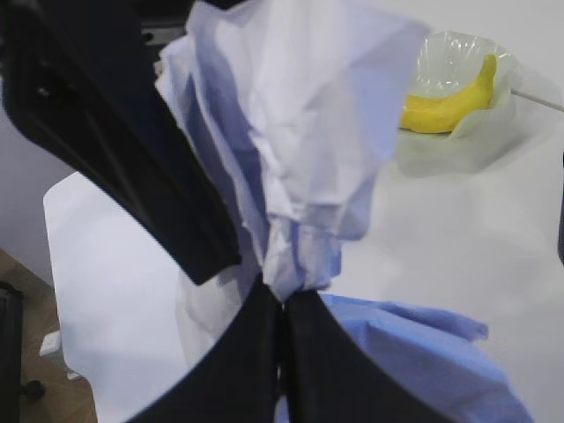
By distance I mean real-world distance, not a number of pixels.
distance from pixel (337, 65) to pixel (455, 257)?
35.2 centimetres
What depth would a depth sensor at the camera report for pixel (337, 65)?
9.1 centimetres
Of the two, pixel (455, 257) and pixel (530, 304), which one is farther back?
pixel (455, 257)
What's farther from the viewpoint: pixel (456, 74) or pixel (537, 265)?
pixel (456, 74)
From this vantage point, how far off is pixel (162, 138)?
11.8 centimetres
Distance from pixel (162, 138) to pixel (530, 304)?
33.9 centimetres
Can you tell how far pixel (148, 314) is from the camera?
49.5 centimetres
